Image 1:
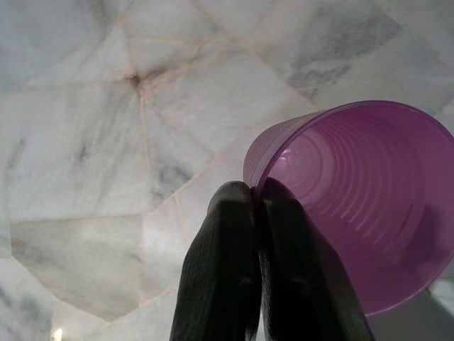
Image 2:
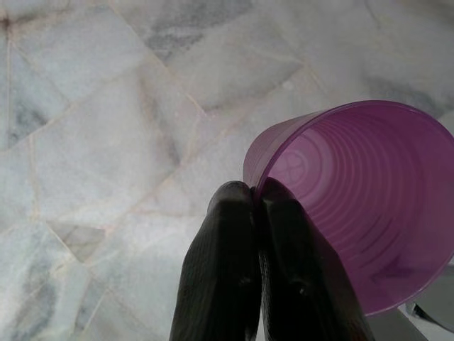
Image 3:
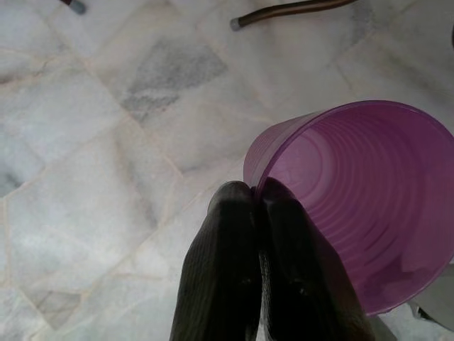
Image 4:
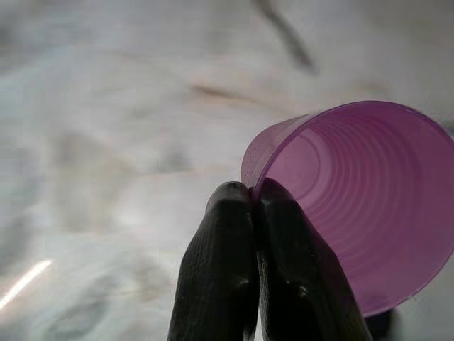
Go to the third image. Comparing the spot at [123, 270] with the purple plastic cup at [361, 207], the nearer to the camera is the purple plastic cup at [361, 207].
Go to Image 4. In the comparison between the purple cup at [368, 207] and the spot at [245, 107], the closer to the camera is the purple cup at [368, 207].
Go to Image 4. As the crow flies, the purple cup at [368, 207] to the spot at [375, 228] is 1.2 cm.
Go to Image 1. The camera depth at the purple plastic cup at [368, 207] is 14.1 cm.
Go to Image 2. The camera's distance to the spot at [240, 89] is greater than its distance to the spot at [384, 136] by 54.6 cm.
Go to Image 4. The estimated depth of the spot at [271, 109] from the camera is 78.8 cm.
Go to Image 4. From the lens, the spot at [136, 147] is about 83.0 cm away.
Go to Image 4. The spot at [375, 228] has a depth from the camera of 13.8 cm.
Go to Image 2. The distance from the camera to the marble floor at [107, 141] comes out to 68.4 cm.
